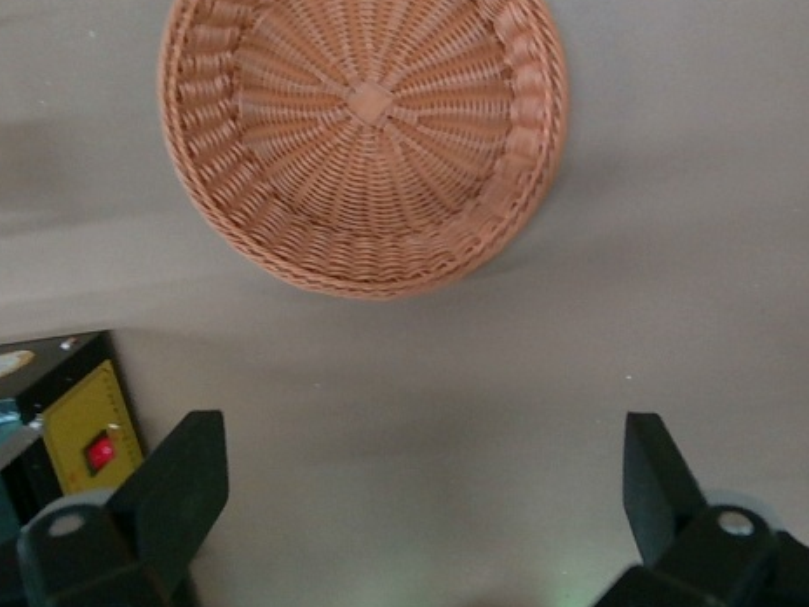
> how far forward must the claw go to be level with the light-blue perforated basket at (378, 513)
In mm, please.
Not found.
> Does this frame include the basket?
Yes.
